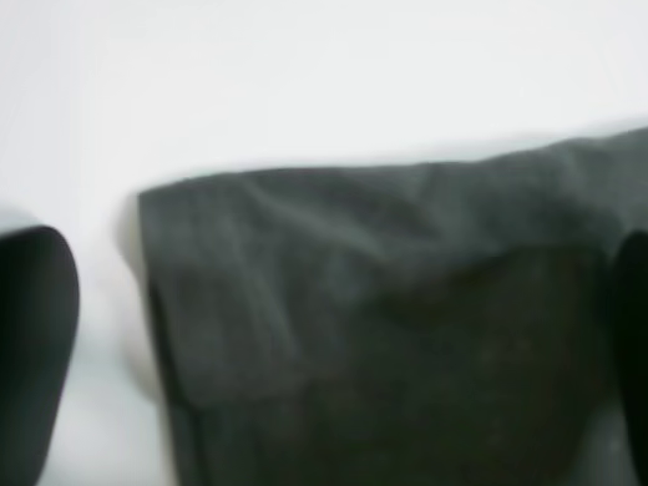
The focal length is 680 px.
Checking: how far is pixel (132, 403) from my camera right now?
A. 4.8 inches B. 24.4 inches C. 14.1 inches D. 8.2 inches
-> A
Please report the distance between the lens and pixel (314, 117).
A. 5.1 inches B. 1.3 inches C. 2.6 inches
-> A
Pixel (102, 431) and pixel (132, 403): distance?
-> 0.3 inches.
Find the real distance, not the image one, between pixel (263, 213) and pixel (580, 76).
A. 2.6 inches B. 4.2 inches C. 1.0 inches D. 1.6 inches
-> A
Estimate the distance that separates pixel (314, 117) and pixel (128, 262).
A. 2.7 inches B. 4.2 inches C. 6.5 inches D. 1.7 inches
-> D
